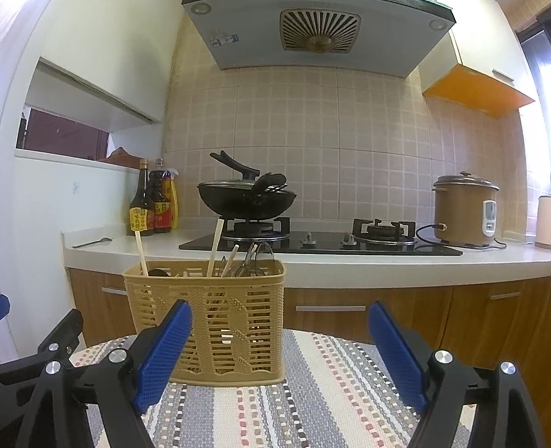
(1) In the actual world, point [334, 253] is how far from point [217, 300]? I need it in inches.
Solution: approx. 14.3 inches
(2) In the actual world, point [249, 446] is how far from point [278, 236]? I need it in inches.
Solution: approx. 24.0 inches
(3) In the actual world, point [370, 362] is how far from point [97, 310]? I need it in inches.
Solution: approx. 26.0 inches
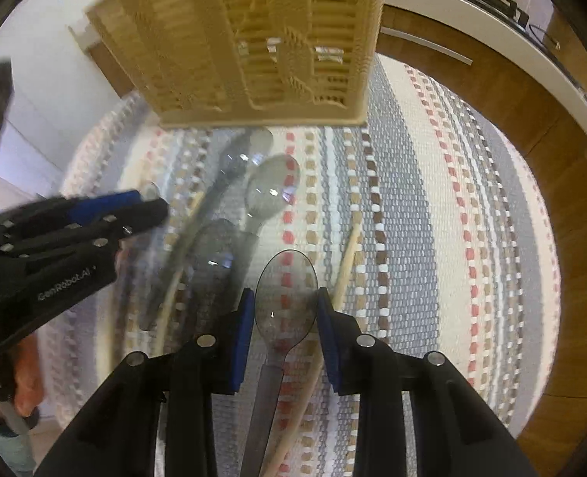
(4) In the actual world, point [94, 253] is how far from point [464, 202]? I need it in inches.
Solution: approx. 8.7 inches
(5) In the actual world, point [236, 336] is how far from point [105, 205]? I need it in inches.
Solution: approx. 5.1 inches
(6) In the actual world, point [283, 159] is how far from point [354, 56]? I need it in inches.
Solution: approx. 3.4 inches
